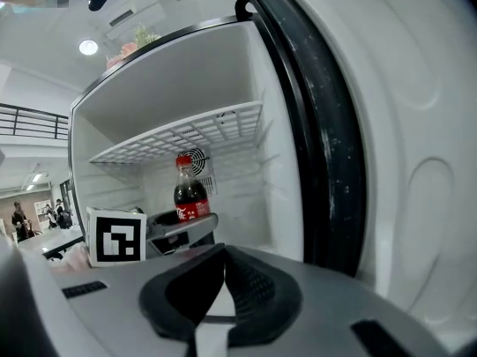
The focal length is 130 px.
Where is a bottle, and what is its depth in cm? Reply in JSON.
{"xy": [190, 194], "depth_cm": 22.5}
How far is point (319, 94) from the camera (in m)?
0.069
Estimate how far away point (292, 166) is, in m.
0.130
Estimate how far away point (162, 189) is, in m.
0.370
